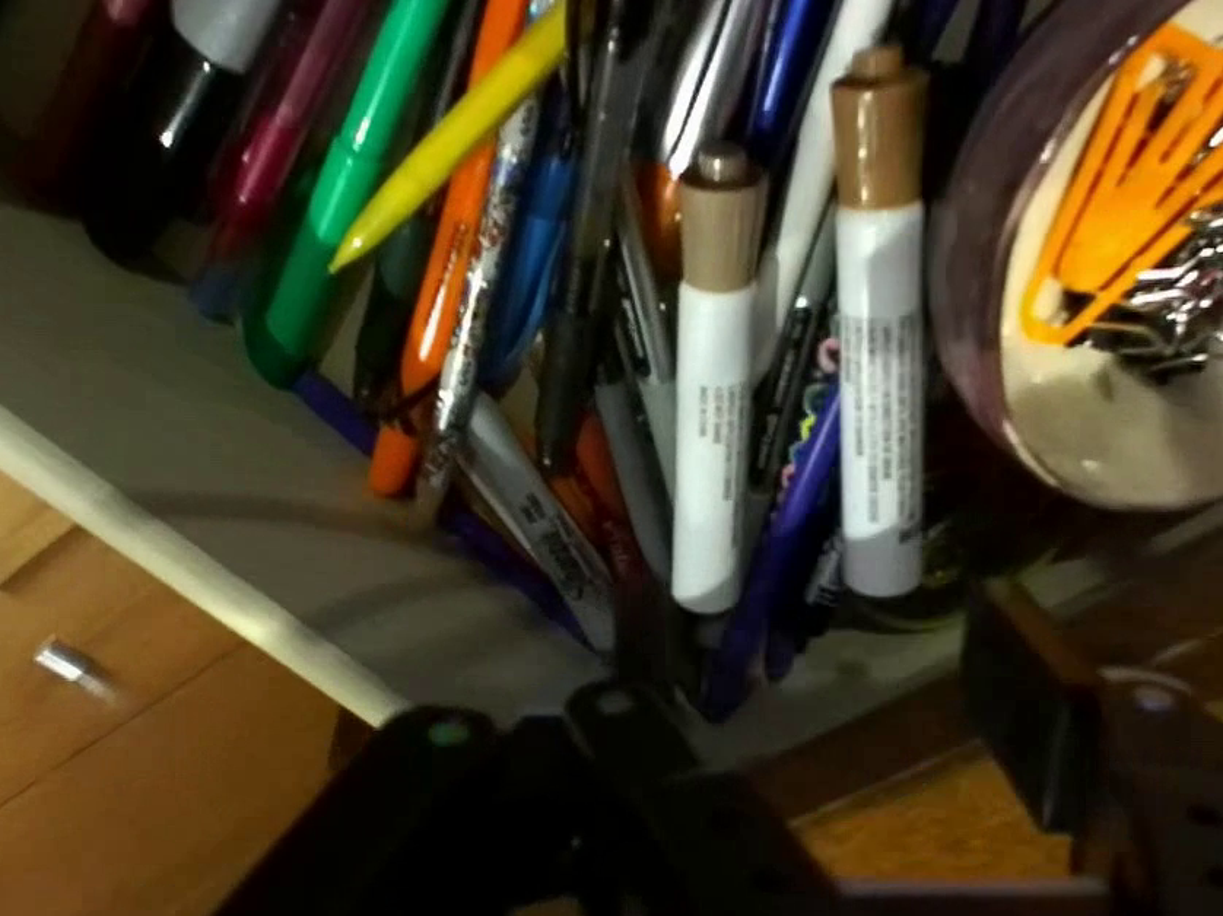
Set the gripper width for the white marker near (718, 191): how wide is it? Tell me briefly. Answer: Somewhere near 1.6 centimeters.
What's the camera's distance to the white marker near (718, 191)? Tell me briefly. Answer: 20.4 centimeters or so.
